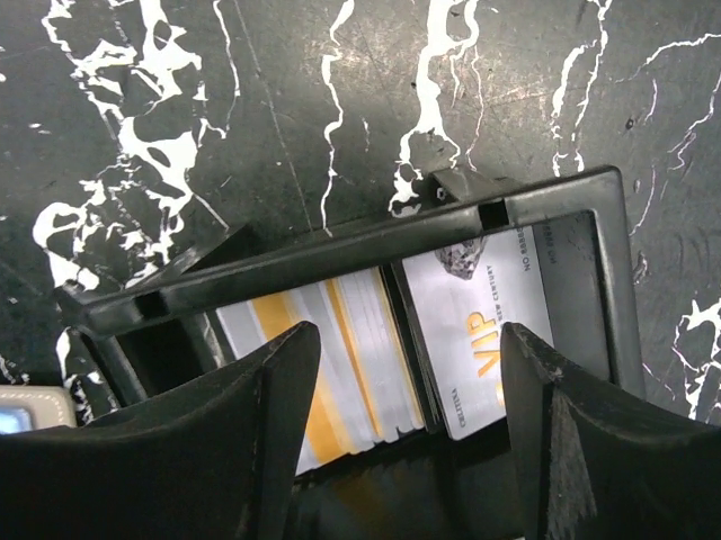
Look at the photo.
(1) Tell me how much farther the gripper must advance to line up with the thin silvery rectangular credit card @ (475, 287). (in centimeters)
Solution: 3.2 cm more.
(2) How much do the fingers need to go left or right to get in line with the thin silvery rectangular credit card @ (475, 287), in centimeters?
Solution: Estimate: 2.5 cm to the right.
